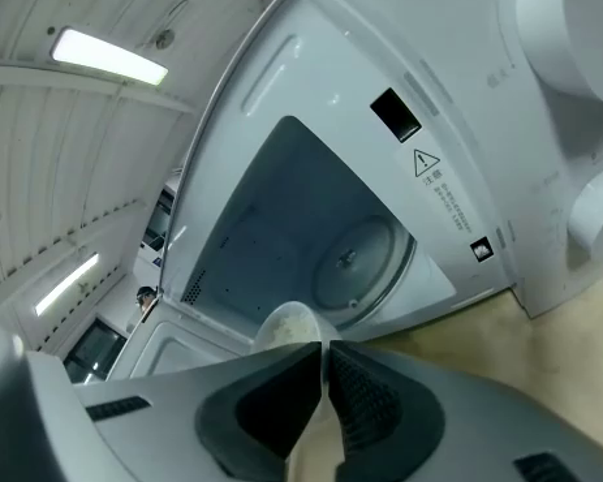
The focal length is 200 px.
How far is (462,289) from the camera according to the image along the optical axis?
5.06 inches

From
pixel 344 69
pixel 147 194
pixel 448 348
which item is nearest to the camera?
pixel 344 69

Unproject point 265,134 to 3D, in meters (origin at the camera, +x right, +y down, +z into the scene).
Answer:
(-0.020, -0.054, 0.094)

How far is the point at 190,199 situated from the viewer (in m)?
0.133

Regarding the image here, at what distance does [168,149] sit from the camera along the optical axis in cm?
295.5

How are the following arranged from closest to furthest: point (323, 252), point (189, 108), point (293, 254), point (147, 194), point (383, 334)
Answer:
1. point (383, 334)
2. point (323, 252)
3. point (293, 254)
4. point (189, 108)
5. point (147, 194)

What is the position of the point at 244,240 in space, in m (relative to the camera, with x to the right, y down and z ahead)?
(-0.119, -0.001, 0.407)

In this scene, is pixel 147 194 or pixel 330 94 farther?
pixel 147 194

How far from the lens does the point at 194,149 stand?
4.15 inches

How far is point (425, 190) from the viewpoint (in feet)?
0.299

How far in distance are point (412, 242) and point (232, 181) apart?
195 mm

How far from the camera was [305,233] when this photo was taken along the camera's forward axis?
440 millimetres

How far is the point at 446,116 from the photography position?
58 mm

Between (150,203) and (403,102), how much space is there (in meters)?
4.515

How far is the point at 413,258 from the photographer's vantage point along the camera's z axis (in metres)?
0.196

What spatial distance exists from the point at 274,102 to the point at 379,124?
50 millimetres

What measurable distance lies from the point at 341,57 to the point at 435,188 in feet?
0.252

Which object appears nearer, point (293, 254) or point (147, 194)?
point (293, 254)

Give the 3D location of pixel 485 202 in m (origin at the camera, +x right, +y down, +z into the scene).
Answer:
(0.093, -0.020, 0.075)

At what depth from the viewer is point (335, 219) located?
39.2 cm

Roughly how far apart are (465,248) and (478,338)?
0.330 ft

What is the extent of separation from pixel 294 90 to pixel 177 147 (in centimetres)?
391.1
